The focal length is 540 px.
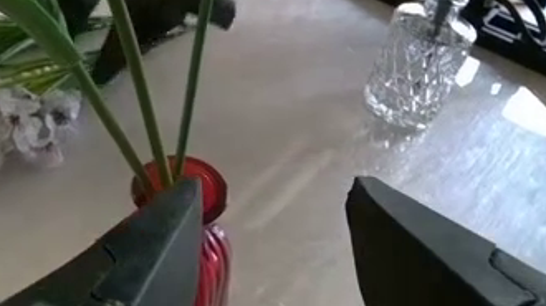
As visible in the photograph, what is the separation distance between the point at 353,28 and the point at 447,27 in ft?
0.543

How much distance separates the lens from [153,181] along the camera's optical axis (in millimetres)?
203

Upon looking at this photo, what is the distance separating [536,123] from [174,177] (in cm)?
40.7

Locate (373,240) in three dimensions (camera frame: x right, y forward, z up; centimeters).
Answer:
(1.6, 9.1, -1.4)

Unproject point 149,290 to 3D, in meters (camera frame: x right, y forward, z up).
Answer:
(-0.016, 0.068, -0.017)

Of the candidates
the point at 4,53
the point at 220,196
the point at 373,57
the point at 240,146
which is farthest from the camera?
the point at 373,57

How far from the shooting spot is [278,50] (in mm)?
508

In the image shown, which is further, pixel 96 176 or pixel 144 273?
pixel 96 176

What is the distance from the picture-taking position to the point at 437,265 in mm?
71

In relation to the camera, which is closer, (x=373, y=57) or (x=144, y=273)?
(x=144, y=273)

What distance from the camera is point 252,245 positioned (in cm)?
33.5

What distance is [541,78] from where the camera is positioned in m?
0.574

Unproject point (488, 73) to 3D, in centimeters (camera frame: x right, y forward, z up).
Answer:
(21.4, 55.9, 8.1)

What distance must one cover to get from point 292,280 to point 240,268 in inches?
1.21

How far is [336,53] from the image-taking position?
52.8cm

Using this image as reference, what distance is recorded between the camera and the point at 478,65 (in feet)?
1.870

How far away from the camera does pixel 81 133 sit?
36.9cm

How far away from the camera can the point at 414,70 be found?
435 mm

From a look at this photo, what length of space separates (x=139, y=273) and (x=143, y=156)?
0.307 m

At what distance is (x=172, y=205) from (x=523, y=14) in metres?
0.631

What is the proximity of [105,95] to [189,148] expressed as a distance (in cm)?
8.3

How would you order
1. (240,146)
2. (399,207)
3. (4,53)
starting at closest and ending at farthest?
(399,207), (4,53), (240,146)

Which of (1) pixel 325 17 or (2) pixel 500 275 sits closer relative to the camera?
(2) pixel 500 275
